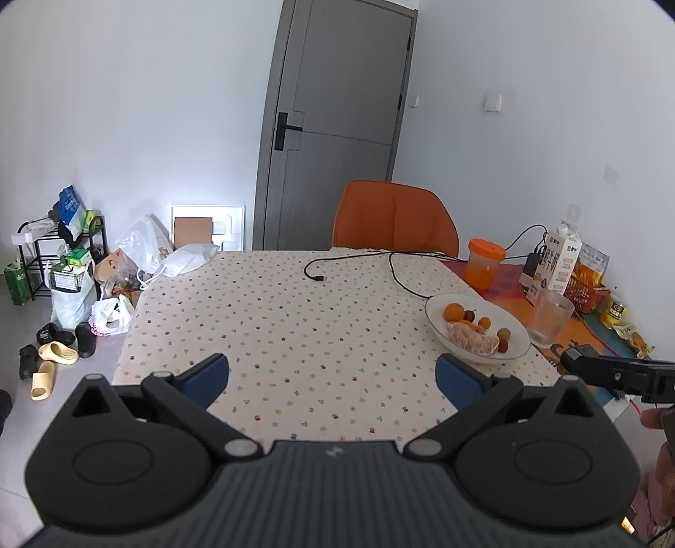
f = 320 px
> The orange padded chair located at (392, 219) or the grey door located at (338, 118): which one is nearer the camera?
orange padded chair
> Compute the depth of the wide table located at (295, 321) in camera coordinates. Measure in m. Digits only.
0.503
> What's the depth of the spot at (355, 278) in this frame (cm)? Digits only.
67.8
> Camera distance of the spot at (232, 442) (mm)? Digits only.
60
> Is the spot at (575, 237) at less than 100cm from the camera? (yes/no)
Yes
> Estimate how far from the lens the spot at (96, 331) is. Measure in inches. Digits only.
49.5
